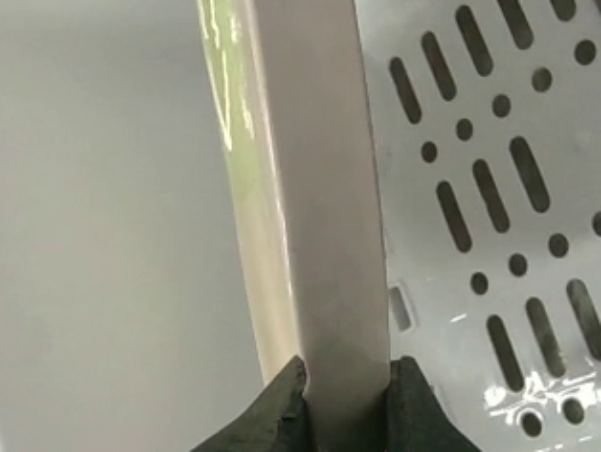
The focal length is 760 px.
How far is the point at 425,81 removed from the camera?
30.3 cm

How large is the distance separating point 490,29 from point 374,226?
0.192m

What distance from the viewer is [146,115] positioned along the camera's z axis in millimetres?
335

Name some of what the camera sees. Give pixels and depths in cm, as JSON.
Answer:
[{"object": "green plate", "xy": [299, 110], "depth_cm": 10.7}, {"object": "bin", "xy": [62, 205], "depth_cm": 30.1}]

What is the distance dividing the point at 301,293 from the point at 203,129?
0.247 m

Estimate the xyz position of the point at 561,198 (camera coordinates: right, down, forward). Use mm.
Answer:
(93, -10, 262)

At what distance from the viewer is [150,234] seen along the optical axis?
31.7 cm

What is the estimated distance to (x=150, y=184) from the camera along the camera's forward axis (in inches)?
12.85

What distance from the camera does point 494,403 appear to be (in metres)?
0.281

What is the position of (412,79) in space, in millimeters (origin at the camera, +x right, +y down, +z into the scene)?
(46, -59, 308)

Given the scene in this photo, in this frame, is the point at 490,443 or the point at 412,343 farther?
the point at 412,343

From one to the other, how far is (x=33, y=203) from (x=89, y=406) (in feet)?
0.262

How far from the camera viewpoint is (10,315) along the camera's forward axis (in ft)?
0.897

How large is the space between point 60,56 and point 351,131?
0.753 ft

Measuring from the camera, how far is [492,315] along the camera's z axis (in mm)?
283

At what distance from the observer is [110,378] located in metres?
0.280

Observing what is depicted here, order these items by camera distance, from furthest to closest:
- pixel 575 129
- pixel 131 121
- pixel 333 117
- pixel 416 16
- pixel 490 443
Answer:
pixel 131 121 > pixel 416 16 > pixel 490 443 > pixel 575 129 > pixel 333 117

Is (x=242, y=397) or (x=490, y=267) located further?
(x=242, y=397)
